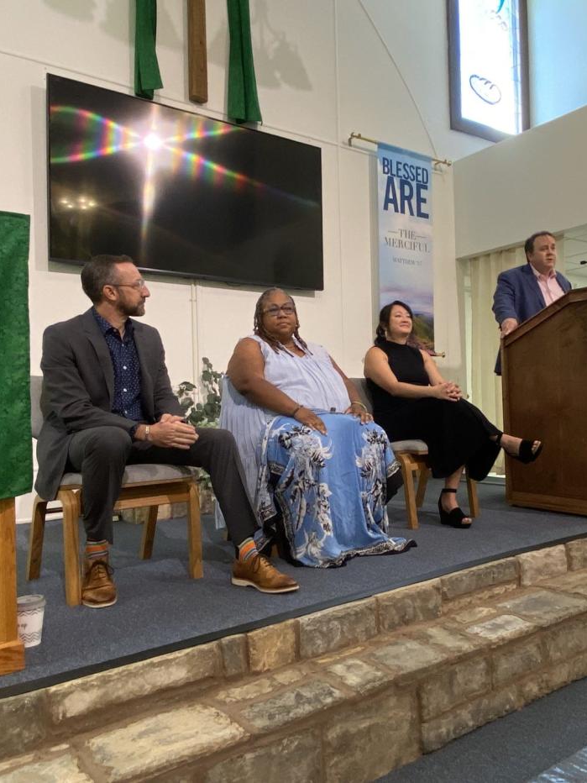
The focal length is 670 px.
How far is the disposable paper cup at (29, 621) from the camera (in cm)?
150.8
